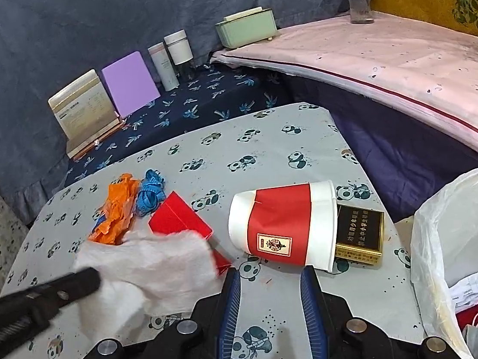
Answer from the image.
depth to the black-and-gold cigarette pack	8 in
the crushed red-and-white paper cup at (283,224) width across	3 in
